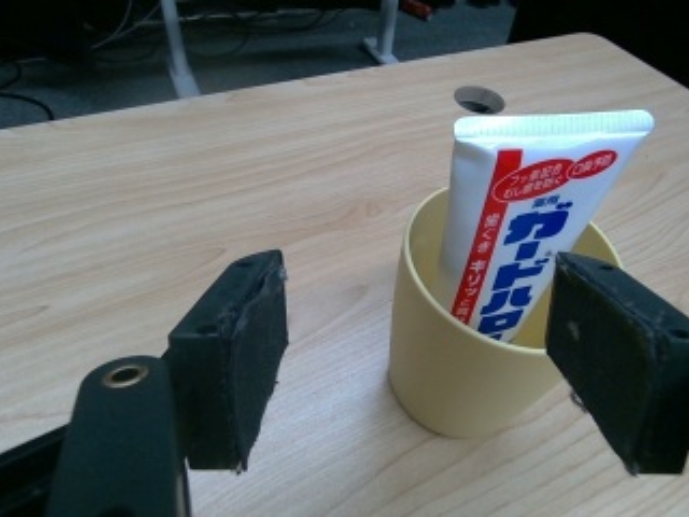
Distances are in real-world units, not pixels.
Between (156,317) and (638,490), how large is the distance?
0.26 metres

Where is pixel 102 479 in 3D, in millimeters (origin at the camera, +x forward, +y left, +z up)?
(50, 25, -23)

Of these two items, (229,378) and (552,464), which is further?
(552,464)

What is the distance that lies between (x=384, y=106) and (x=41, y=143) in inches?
10.59

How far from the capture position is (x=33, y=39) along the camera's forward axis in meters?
1.36

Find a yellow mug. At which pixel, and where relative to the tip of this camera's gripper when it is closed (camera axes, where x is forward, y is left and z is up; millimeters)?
(481, 356), offset (43, -30, -26)

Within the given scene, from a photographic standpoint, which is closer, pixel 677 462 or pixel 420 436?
pixel 677 462

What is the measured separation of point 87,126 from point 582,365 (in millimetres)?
389

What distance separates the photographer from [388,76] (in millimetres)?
453

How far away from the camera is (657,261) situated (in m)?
0.32

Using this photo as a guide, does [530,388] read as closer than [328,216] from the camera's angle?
Yes

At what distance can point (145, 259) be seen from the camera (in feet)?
0.95

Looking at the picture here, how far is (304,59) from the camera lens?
5.735 ft

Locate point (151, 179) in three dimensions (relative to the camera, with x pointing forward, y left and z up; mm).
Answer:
(334, 134, 55)

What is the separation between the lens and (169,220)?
0.31 meters

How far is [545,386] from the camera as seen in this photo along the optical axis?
0.569 feet

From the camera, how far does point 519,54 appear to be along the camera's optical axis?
1.672 feet

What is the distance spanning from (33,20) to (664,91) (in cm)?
153.7
